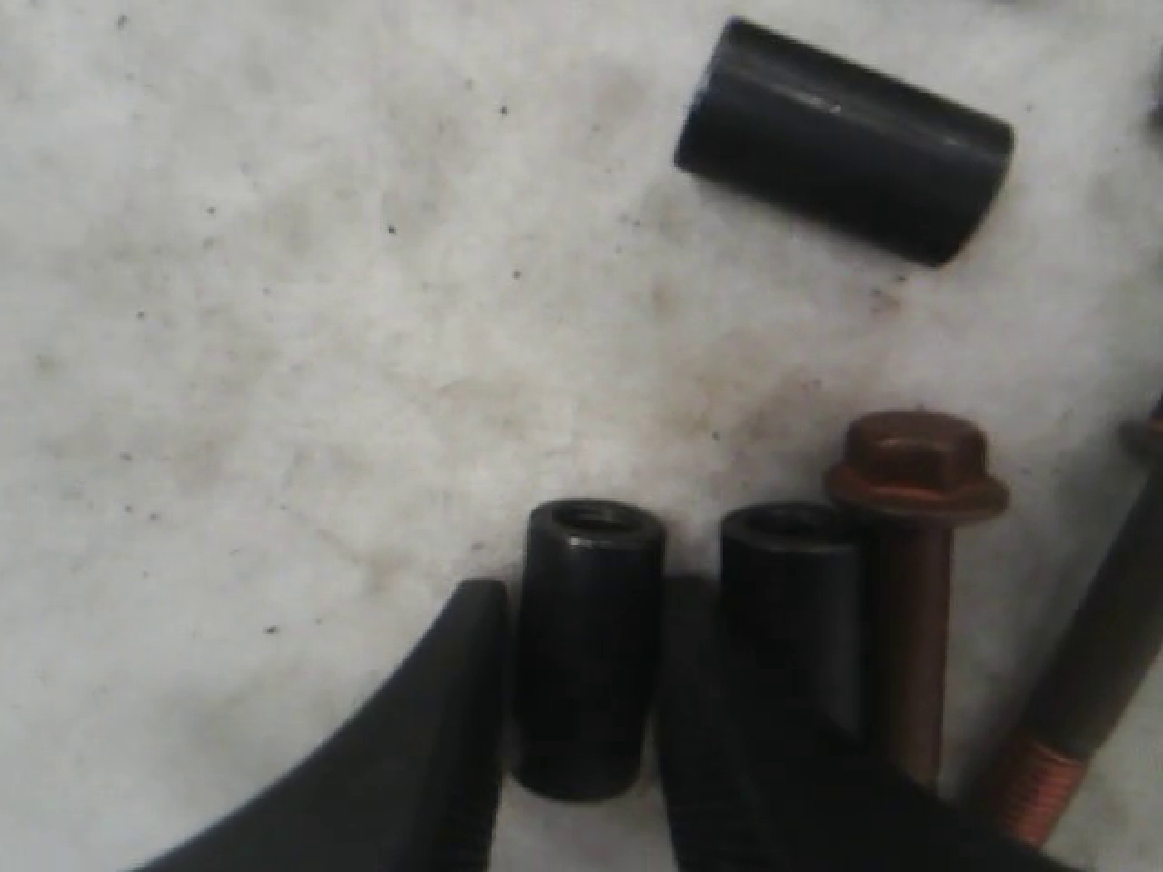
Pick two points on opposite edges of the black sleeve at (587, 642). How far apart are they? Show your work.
Actual size ~ 3.7 cm
Edges: (581, 802), (594, 501)
Size in pixels = sqrt((594 - 581)**2 + (802 - 501)**2) = 301 px
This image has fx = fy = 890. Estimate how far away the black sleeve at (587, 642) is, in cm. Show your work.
Distance from the camera = focal length * actual size / size in pixels = 890 * 3.7 / 301 = 10.9 cm
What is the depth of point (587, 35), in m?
0.11
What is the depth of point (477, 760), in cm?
8.9
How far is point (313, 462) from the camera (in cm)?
12.2
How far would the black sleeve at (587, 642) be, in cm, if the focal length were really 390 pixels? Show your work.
Distance from the camera = focal length * actual size / size in pixels = 390 * 3.7 / 301 = 4.8 cm
